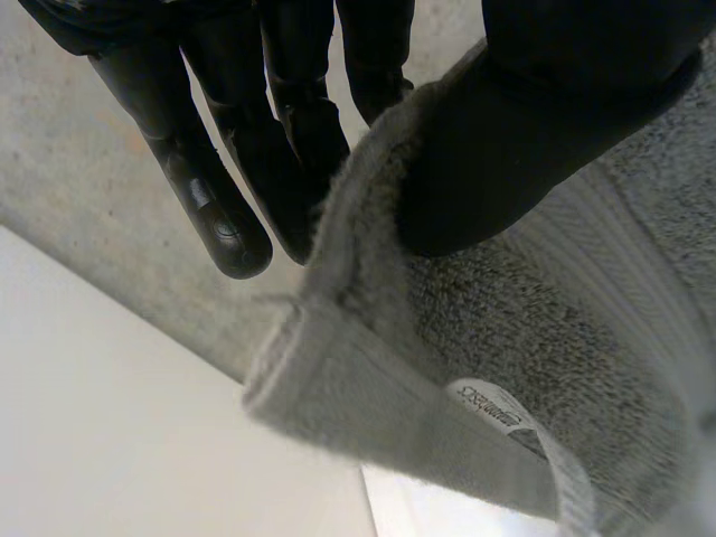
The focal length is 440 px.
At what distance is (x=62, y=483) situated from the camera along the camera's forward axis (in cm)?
44.1

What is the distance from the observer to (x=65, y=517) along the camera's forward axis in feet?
1.372

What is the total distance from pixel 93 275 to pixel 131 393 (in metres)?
0.227

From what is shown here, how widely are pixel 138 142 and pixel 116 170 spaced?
0.177 feet

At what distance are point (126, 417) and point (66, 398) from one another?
0.070 metres

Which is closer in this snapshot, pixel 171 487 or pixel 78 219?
pixel 171 487

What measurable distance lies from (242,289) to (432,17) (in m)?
0.534

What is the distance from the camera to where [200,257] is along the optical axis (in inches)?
27.69

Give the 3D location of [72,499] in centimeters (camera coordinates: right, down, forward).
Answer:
(-28.6, 22.7, 43.4)

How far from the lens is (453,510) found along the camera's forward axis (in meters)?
0.493

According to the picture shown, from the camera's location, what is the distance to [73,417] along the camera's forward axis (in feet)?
1.628

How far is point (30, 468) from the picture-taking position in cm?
43.4

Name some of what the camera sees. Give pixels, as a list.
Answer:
- hem [369,408]

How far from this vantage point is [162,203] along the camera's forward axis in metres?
0.683

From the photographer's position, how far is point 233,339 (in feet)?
2.390

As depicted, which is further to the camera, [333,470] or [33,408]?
[333,470]

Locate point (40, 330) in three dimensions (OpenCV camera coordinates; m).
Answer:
(-0.408, 0.075, 0.558)
